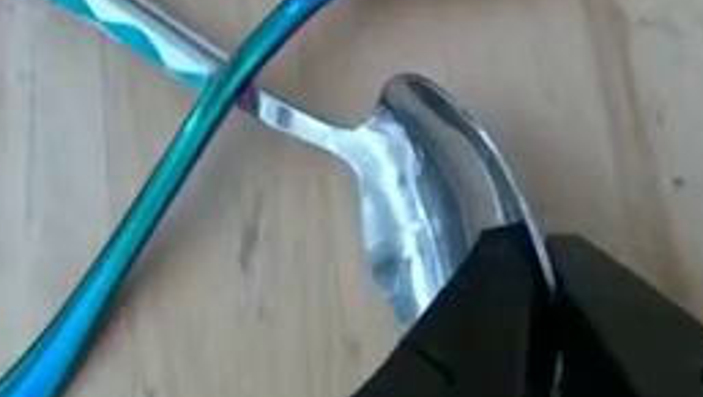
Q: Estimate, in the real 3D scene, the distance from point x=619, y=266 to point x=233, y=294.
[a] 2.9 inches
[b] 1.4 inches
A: a
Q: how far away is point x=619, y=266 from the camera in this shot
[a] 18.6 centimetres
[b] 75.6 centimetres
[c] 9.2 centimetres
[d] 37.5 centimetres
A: c
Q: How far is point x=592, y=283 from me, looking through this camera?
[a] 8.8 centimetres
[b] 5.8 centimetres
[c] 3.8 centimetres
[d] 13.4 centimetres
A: a
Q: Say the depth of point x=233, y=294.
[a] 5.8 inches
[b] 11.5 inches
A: a
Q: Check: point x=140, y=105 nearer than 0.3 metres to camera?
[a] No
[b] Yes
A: b
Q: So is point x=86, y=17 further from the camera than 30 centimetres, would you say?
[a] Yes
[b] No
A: b
